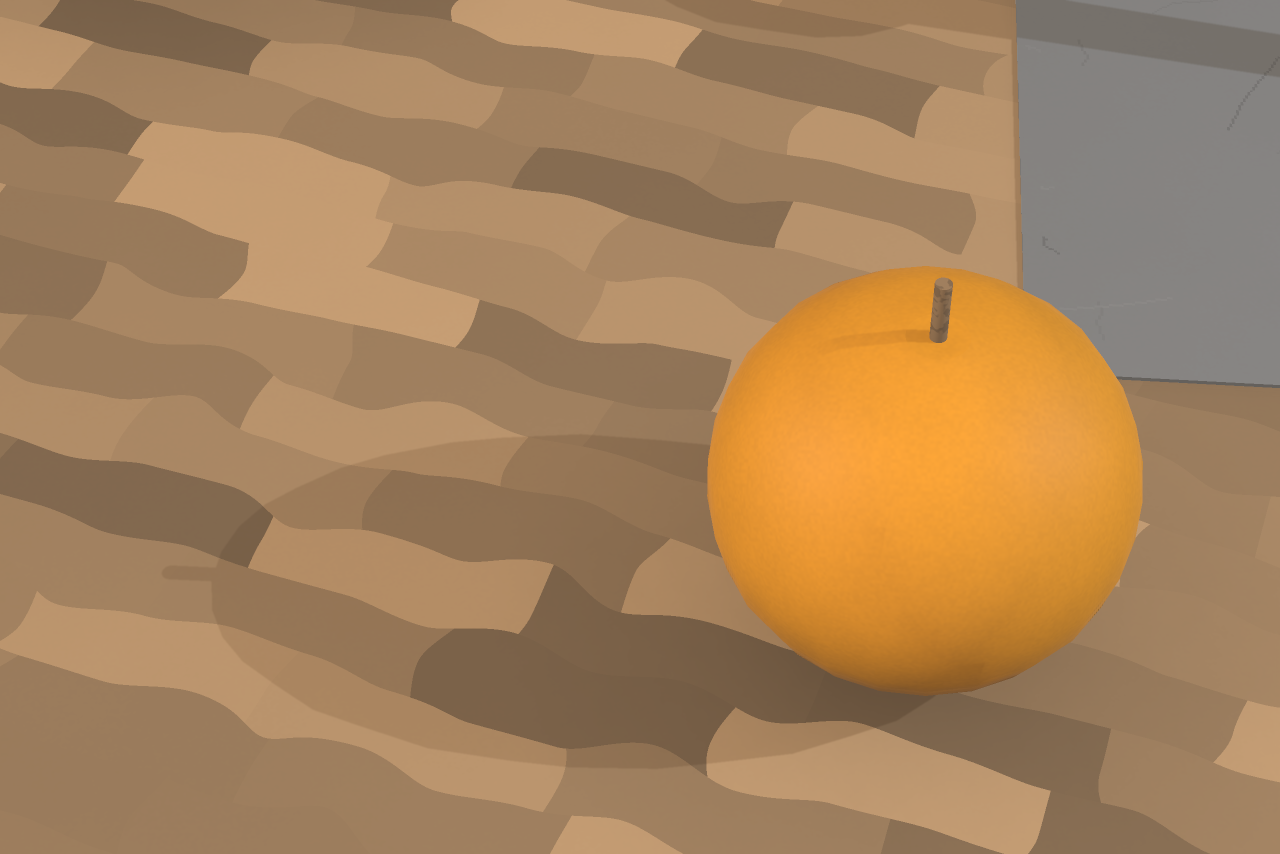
- Estimate how far from the lens the point at (1021,415) is.
- 36.6 centimetres
- Measure the point at (1021,415) to the point at (941,498), straight line.
- 1.7 centimetres
- How much further from the camera does the point at (697,457) appear to be than the point at (935,547)?
- 7.4 centimetres
- what depth is the point at (941,498) at
- 36.2 centimetres
- Let me know the depth of the point at (912,677).
- 37.8 centimetres
- The point at (698,498) — depth?
- 43.0 centimetres
- Has the point at (499,745) got more than 20 centimetres of space between it and the camera?
- Yes
- Any idea how far the point at (697,457) is from the point at (935,547)?
- 8.1 centimetres
